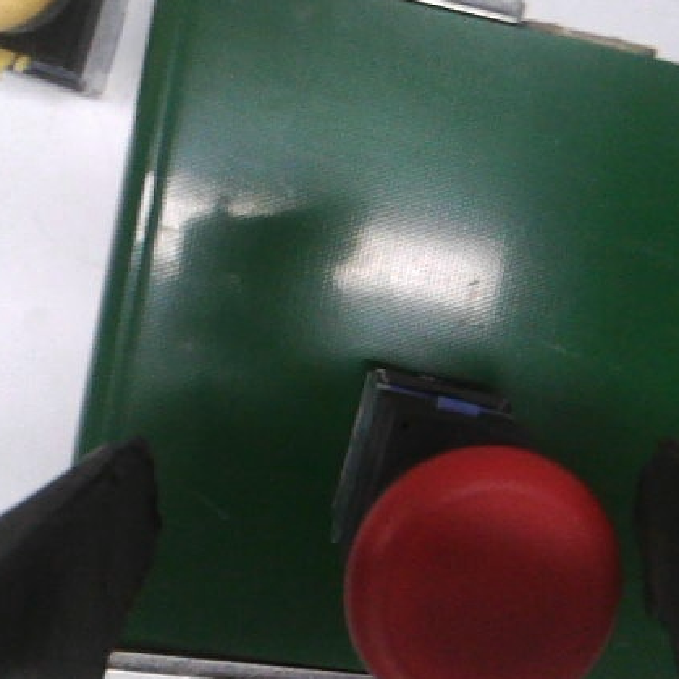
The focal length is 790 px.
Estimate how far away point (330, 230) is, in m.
0.175
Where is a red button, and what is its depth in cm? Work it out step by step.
Pixel: (484, 582)
Endpoints: (346, 584), (619, 584)
Size in pixels = 619 - 346 = 273 px
Physical size ≈ 4.2 cm
Distance = focal length × physical size / size in pixels = 790 × 4.2 / 273 = 12.2 cm
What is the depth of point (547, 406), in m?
0.184
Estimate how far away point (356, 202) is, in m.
0.175
